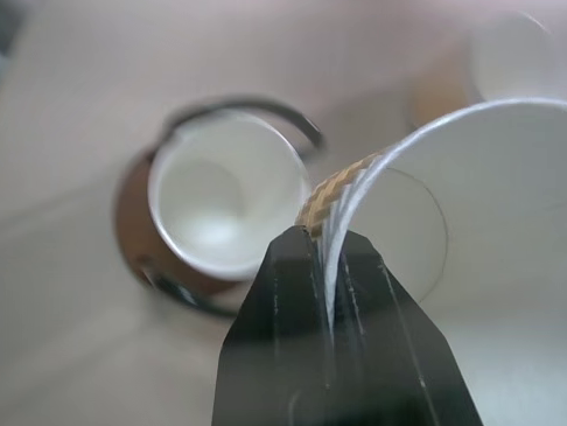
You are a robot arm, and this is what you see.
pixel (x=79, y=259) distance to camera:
10.3 in
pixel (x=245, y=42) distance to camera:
12.0 in
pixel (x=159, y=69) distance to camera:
11.1 in
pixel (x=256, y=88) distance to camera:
11.9 in
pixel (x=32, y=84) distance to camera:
10.1 in
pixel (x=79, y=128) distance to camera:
10.4 in
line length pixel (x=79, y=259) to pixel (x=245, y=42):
6.9 in
